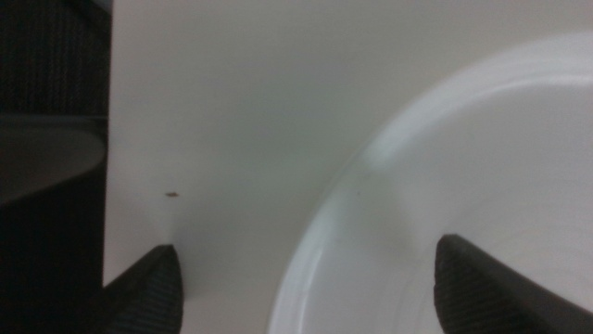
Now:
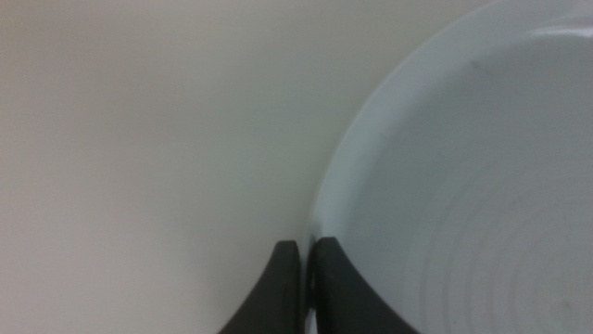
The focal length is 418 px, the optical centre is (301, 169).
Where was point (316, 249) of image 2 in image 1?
on the gripper
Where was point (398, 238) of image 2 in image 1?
out of view
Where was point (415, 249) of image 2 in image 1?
out of view
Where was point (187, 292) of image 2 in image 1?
out of view
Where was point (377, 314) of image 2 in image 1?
on the gripper
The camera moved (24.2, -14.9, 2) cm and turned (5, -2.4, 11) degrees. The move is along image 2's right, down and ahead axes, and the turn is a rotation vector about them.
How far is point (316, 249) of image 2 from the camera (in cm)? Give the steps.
Match in image 1: it moves with the camera, so can't triangulate
Depth by eye ≈ 11.0 cm
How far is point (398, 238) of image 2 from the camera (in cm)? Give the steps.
Match in image 1: out of view, so can't triangulate
Depth by eye ≈ 13.2 cm
